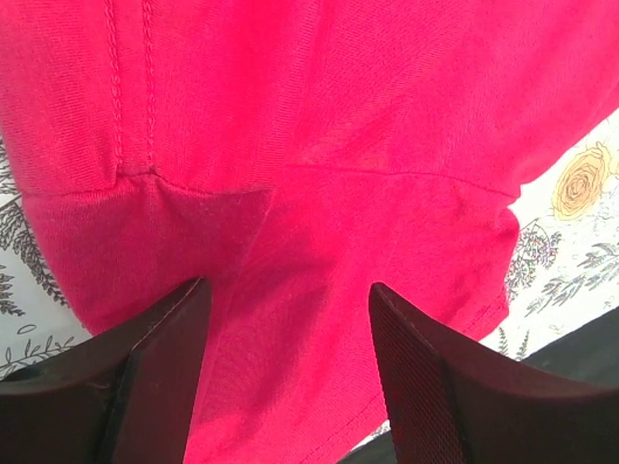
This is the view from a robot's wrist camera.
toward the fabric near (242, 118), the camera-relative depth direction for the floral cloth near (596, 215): closer
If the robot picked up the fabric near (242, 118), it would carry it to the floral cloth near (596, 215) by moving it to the right in the frame.
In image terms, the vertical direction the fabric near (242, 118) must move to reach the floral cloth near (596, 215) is down.
